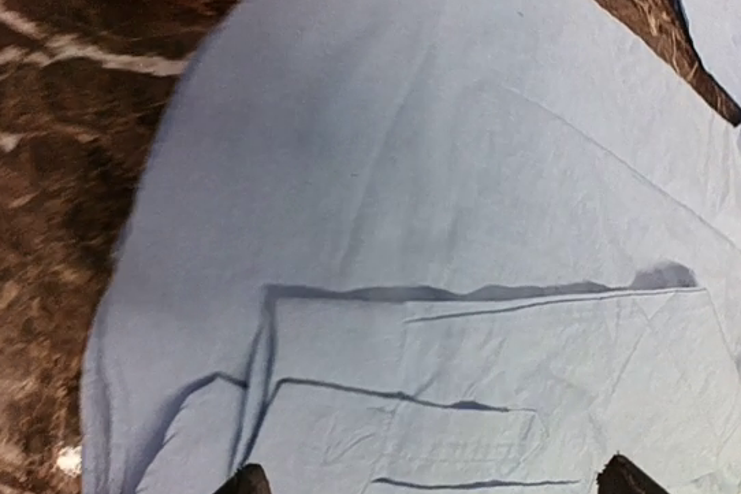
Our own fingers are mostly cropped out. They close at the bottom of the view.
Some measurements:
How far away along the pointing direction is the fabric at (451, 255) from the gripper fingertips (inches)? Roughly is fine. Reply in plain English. Along the tool axis, the fabric at (451, 255) sits beyond the tool tip by 5 inches.
